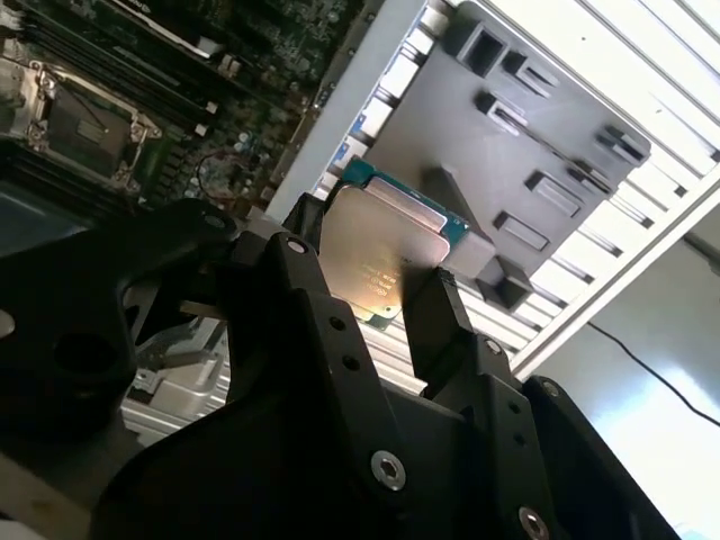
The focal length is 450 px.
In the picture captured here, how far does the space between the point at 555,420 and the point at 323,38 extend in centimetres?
32.1

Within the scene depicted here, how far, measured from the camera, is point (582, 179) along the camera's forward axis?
16.22 inches

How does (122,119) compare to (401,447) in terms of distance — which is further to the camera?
(122,119)

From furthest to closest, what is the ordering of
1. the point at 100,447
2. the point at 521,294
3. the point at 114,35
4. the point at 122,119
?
1. the point at 521,294
2. the point at 122,119
3. the point at 114,35
4. the point at 100,447

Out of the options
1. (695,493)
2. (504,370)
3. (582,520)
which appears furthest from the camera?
(695,493)

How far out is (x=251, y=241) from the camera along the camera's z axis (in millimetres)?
115

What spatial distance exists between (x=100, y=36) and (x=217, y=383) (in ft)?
0.907

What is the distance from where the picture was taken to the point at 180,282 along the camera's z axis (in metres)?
0.098

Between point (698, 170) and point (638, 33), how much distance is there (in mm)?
150

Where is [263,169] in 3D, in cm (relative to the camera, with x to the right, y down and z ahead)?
(-8.2, -8.6, 38.3)

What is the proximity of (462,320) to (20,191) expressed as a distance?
431mm

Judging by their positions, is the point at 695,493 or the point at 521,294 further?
the point at 695,493

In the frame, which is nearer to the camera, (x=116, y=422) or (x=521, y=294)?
(x=116, y=422)

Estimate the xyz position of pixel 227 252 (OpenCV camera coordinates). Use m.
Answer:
(-0.031, -0.004, 0.105)

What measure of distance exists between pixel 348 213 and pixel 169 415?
0.269 m

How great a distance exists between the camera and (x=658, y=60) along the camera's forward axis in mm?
371

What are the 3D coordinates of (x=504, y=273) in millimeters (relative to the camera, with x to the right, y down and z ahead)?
(153, 5, 468)

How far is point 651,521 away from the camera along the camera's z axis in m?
0.083

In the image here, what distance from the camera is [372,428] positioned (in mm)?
67

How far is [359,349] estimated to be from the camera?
0.273 ft

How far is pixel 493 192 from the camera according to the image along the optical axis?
0.420 metres

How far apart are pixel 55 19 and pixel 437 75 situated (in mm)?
291

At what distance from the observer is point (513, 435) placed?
8.3 cm
